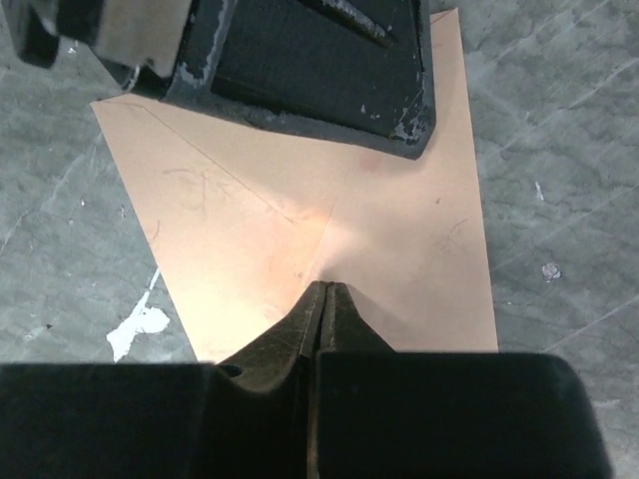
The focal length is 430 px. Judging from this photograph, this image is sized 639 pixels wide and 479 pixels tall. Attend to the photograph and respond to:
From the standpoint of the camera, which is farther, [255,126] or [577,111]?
[577,111]

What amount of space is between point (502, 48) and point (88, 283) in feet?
0.53

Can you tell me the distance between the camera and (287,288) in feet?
0.51

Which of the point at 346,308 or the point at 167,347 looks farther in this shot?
the point at 167,347

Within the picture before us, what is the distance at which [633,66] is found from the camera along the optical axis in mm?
117

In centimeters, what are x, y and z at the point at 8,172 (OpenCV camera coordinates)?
(-10.3, -2.2, 14.9)

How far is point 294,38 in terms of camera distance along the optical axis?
0.08 m

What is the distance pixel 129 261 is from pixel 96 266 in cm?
1.3

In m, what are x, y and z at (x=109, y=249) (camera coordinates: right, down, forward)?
(-0.074, 0.004, 0.157)

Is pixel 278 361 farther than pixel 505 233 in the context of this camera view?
No

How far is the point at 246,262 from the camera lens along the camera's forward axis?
0.501 ft

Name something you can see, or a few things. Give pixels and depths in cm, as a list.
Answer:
- envelope [244, 220]: 14.6 cm
- table [613, 150]: 12.7 cm

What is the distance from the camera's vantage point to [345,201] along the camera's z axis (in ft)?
0.46

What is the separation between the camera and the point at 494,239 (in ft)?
0.46

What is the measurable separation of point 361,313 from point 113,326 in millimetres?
95

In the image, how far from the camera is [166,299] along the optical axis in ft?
0.54

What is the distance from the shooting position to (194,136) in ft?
0.45

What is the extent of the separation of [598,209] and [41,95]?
0.18 metres
